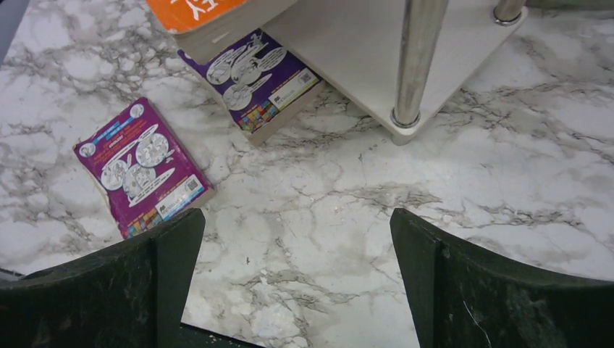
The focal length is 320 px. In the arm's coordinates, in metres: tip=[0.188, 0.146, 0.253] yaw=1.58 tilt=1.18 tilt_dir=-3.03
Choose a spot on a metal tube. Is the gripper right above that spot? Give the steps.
Metal tube: pixel (425, 30)
Where the gripper would land: (348, 247)
Offset right in the image ≈ 0.076 m
Offset up in the image ≈ 0.120 m
Image right, in the arm's axes = (cos(yaw), sin(yaw)) = (cos(1.58), sin(1.58)) = (-0.009, 1.000)
Image up, in the arm's axes = (-sin(yaw), cos(yaw)) = (-1.000, -0.009)
Move = offset right · image right + offset up · image up = 0.076 · (-0.009, 1.000) + 0.120 · (-1.000, -0.009) = (-0.121, 0.075) m
Target = tip + move = (0.188, 0.146) + (-0.121, 0.075) = (0.067, 0.221) m
Length of the move = √((-0.121)² + 0.075²) = 0.142 m
Lined up (within 0.02 m)? 0.142 ≥ 0.02, so no
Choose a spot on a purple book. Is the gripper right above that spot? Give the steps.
Purple book: pixel (137, 161)
Where the gripper would land: (348, 247)
Offset right in the image ≈ -0.290 m
Offset up in the image ≈ 0.122 m
Image right, in the arm's axes = (cos(yaw), sin(yaw)) = (cos(1.58), sin(1.58)) = (-0.009, 1.000)
Image up, in the arm's axes = (-sin(yaw), cos(yaw)) = (-1.000, -0.009)
Move = offset right · image right + offset up · image up = -0.290 · (-0.009, 1.000) + 0.122 · (-1.000, -0.009) = (-0.119, -0.291) m
Target = tip + move = (0.188, 0.146) + (-0.119, -0.291) = (0.069, -0.145) m
Length of the move = √((-0.119)² + (-0.291)²) = 0.314 m
Lined up (within 0.02 m)? 0.314 ≥ 0.02, so no
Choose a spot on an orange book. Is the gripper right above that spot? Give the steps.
Orange book: pixel (182, 14)
Where the gripper would land: (348, 247)
Offset right in the image ≈ -0.079 m
Offset up in the image ≈ 0.136 m
Image right, in the arm's axes = (cos(yaw), sin(yaw)) = (cos(1.58), sin(1.58)) = (-0.009, 1.000)
Image up, in the arm's axes = (-sin(yaw), cos(yaw)) = (-1.000, -0.009)
Move = offset right · image right + offset up · image up = -0.079 · (-0.009, 1.000) + 0.136 · (-1.000, -0.009) = (-0.135, -0.080) m
Target = tip + move = (0.188, 0.146) + (-0.135, -0.080) = (0.053, 0.066) m
Length of the move = √((-0.135)² + (-0.080)²) = 0.157 m
Lined up (within 0.02 m)? 0.157 ≥ 0.02, so no
